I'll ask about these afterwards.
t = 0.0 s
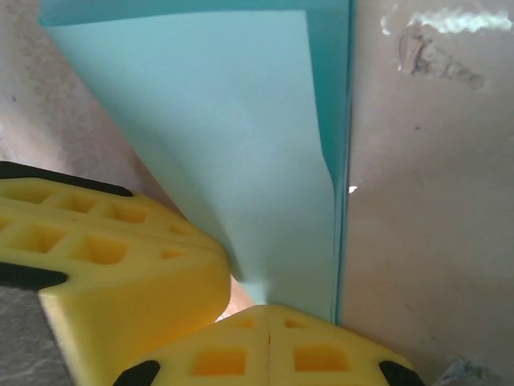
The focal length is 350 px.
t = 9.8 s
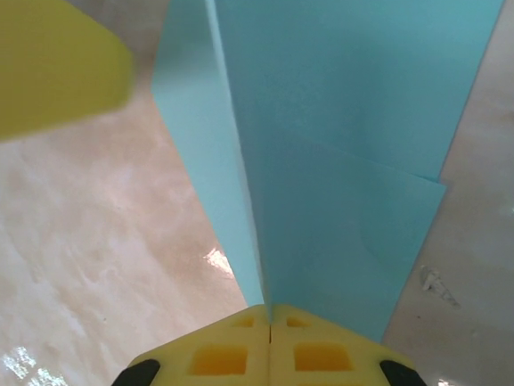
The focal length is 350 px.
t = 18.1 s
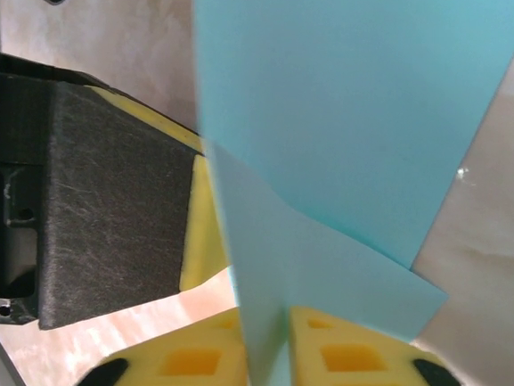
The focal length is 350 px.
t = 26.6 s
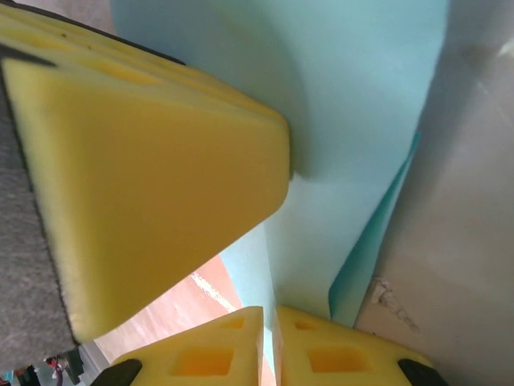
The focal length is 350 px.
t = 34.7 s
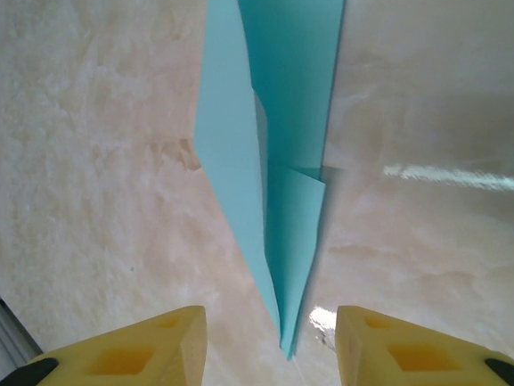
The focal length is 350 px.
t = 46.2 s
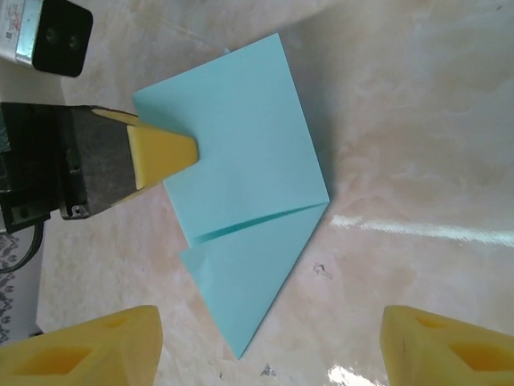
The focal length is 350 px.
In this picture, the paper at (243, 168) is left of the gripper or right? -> left
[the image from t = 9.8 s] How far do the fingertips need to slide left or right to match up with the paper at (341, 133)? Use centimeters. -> right by 1.9 centimetres
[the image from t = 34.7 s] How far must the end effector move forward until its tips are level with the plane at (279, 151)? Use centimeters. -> 9.9 centimetres
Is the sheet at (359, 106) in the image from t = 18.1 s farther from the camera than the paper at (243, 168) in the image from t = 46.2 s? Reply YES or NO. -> NO
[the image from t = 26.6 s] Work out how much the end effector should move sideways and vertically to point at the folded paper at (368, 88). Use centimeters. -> right by 1.6 centimetres, up by 6.2 centimetres
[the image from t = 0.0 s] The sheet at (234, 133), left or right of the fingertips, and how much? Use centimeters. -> left by 0.8 centimetres
